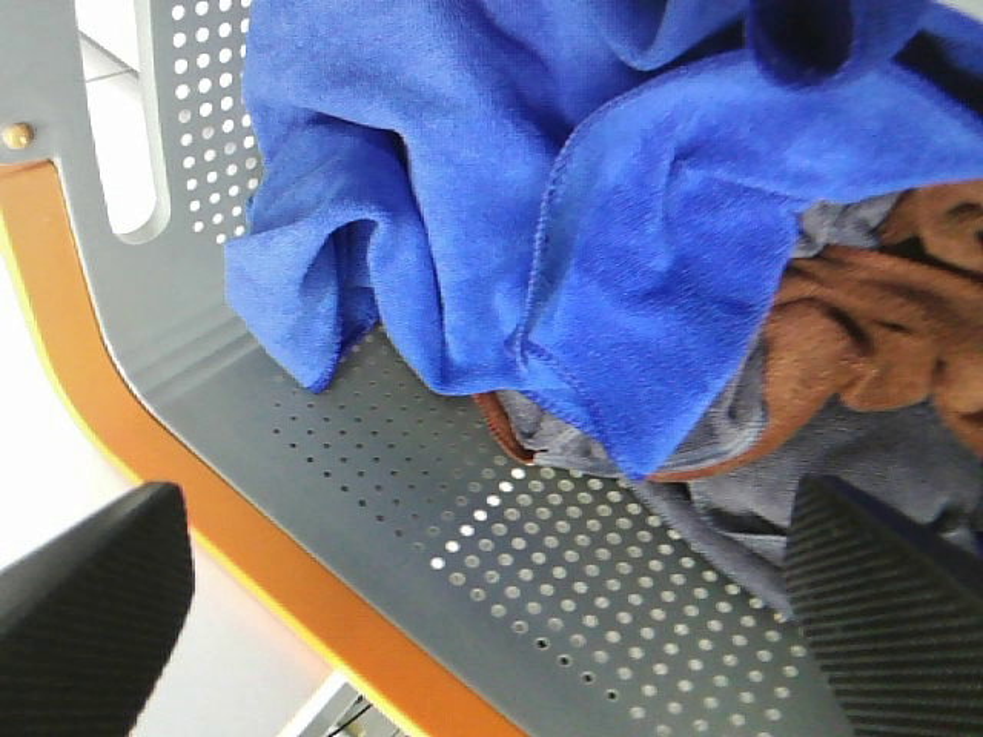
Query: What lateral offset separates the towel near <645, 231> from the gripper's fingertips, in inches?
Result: I'd say 2 in to the right.
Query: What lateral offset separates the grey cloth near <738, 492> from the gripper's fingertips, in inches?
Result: I'd say 4 in to the right.
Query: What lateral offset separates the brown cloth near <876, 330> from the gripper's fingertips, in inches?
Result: I'd say 5 in to the right.
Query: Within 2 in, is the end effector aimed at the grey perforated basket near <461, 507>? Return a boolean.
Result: False
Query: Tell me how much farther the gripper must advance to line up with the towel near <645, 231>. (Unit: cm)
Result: 17 cm or so.
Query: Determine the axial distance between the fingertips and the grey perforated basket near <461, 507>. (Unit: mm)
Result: Estimated 182 mm.
